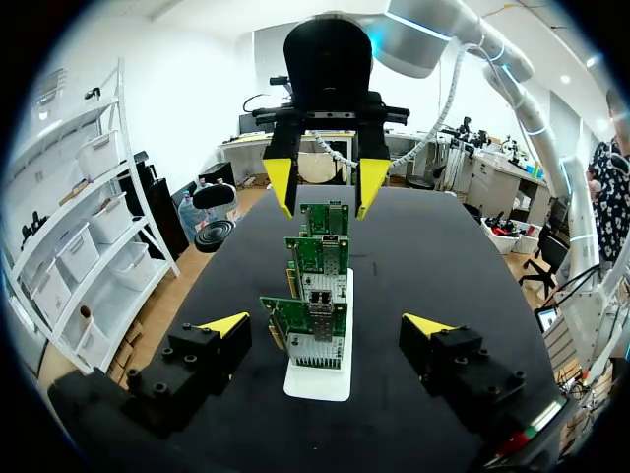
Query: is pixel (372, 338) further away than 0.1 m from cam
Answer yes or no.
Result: yes
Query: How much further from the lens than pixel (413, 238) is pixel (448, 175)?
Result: 1.78 m behind.
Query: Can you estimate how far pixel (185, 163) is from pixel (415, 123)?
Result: The distance is about 3.06 m.
